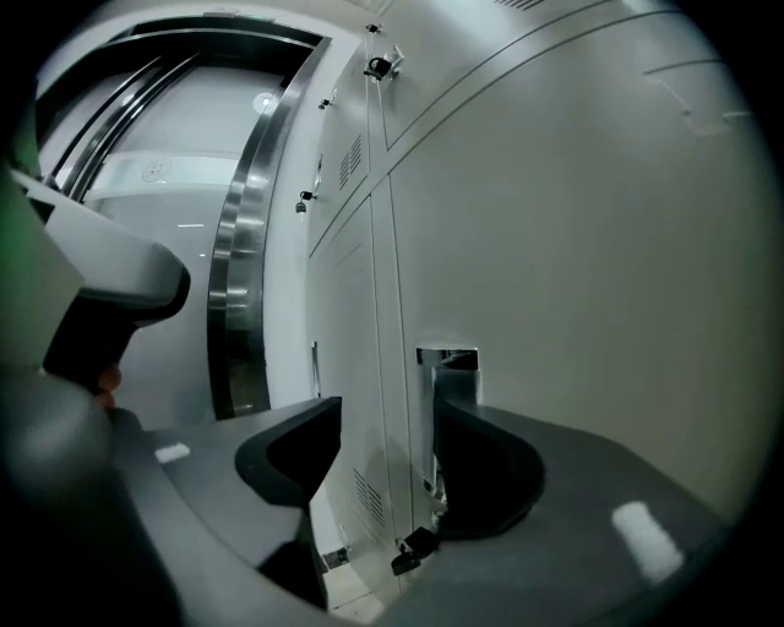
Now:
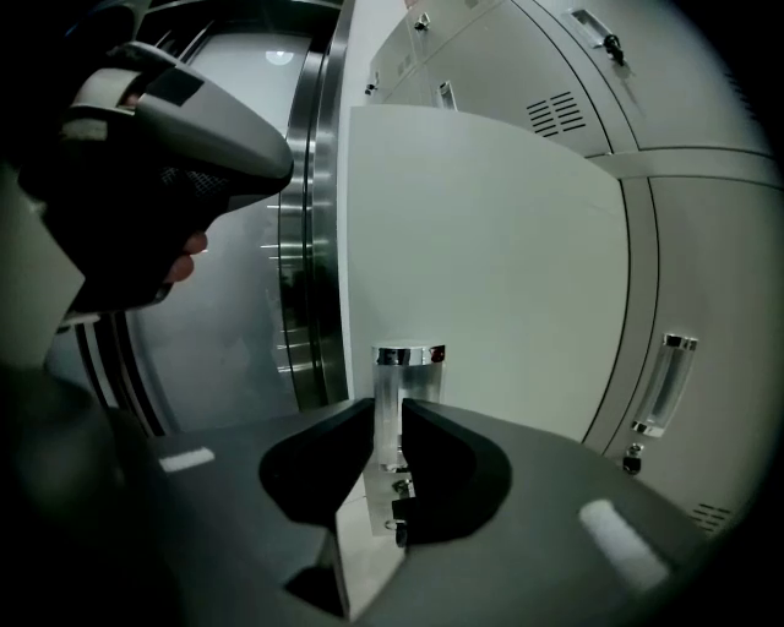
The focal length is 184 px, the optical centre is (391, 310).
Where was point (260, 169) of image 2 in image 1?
on the gripper
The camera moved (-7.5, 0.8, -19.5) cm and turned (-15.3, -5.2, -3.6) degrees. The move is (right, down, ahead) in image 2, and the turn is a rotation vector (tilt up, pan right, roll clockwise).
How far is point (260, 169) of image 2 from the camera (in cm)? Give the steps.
Match in image 1: it moves with the camera, so can't triangulate
Depth ≈ 5.9 cm
